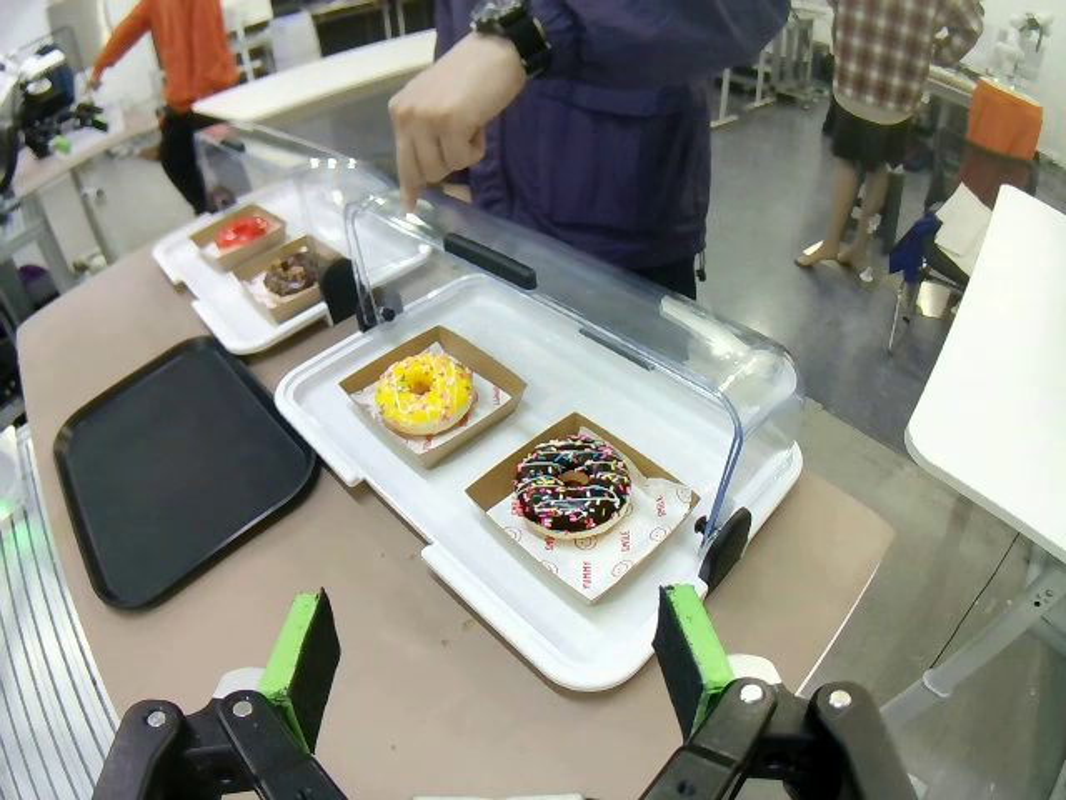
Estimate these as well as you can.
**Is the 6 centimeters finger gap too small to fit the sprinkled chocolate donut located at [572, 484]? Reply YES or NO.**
YES

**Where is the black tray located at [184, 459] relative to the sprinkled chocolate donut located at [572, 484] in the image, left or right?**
left

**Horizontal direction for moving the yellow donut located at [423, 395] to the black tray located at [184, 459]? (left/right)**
left

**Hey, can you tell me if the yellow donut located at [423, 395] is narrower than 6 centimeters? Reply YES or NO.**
NO

